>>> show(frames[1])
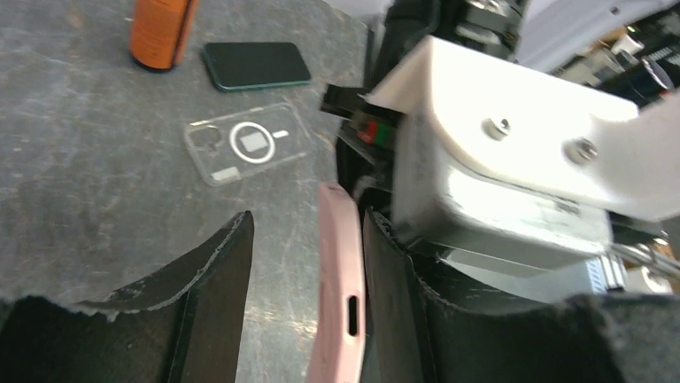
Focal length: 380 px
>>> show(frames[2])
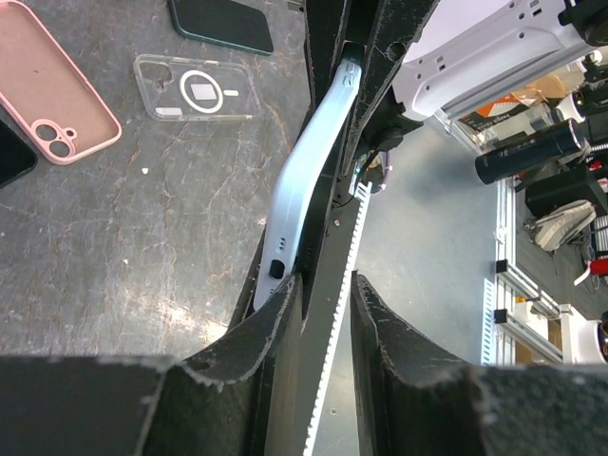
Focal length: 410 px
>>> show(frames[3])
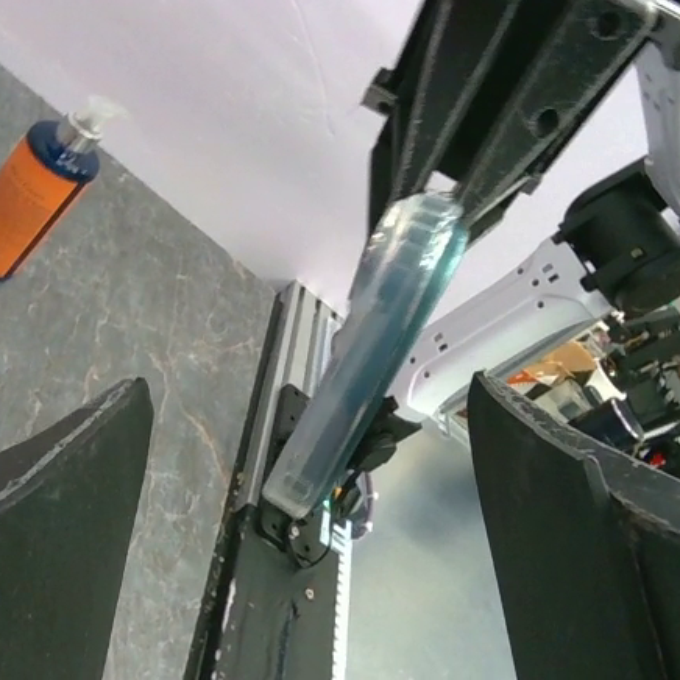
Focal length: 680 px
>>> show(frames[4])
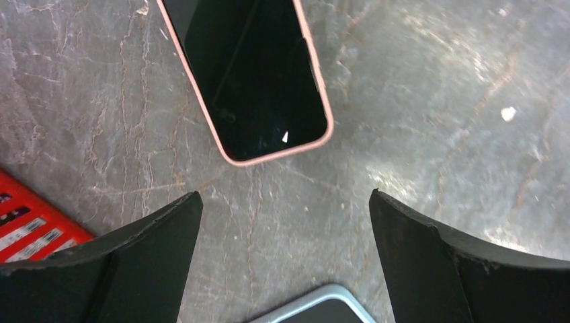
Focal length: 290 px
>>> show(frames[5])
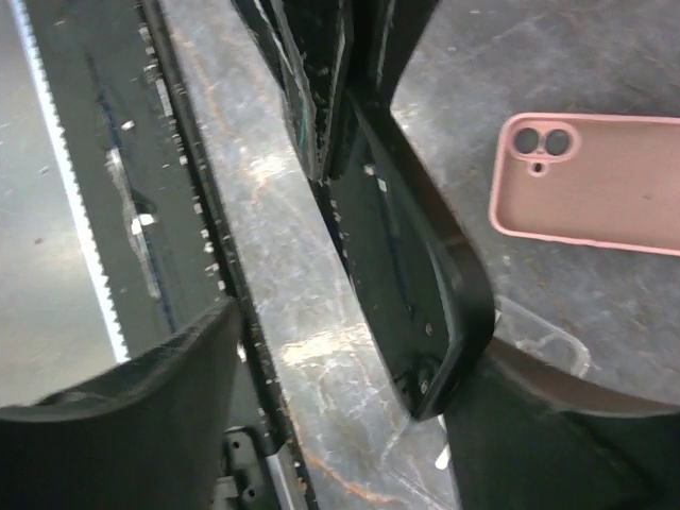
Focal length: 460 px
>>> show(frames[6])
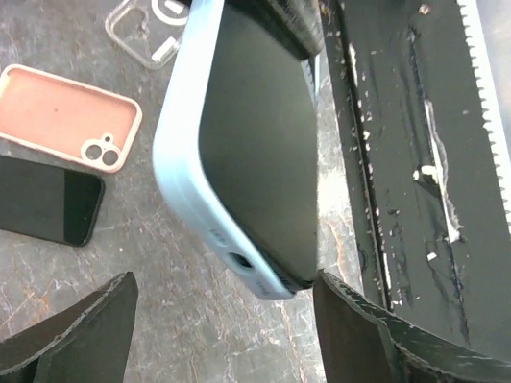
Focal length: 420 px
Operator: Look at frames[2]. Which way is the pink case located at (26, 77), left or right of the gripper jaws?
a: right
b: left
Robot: b
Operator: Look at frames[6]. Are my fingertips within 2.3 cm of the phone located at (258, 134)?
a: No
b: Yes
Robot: a
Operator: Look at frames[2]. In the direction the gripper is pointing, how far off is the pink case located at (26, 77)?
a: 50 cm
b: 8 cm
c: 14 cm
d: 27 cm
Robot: d
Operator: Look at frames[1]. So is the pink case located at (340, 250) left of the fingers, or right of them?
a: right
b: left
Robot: a
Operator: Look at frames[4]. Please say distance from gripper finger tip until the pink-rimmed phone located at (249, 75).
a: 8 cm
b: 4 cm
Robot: a
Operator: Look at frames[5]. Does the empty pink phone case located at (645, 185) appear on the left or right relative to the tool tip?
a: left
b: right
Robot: b
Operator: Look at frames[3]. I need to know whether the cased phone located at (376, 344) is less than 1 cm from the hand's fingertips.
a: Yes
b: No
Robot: b
